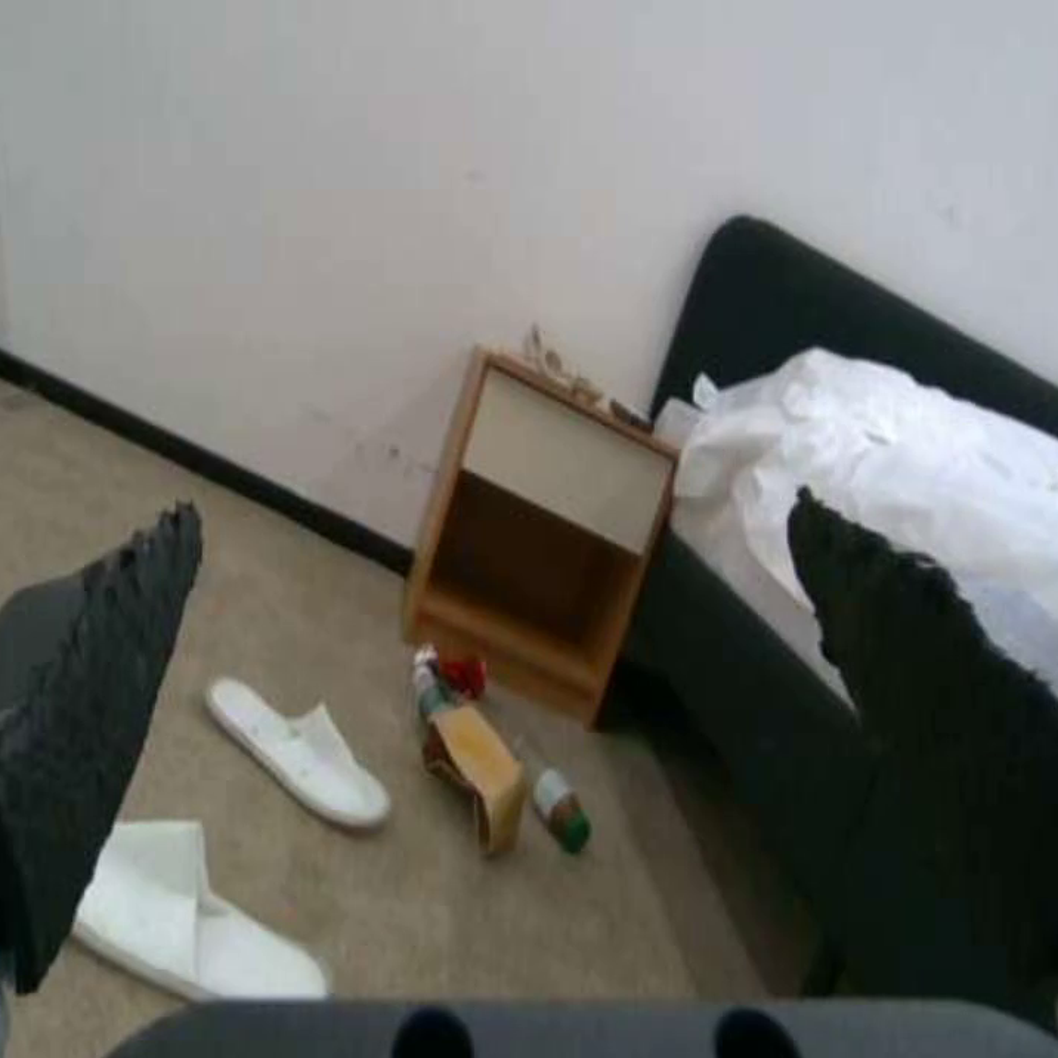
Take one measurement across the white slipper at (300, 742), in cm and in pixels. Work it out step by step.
Real span: about 25.4 cm
Edge pixels: (235, 680), (382, 821)
Span in the image = sqrt((382 - 235)^2 + (821 - 680)^2) = 204 px
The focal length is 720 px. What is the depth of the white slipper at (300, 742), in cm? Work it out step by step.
Depth = focal length * real span / span in the image = 720 * 25.4 / 204 = 89.6 cm
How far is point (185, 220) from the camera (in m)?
1.54
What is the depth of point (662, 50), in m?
1.49
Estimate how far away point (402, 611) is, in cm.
143.8
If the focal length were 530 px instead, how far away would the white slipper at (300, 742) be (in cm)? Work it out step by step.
Depth = focal length * real span / span in the image = 530 * 25.4 / 204 = 66.0 cm
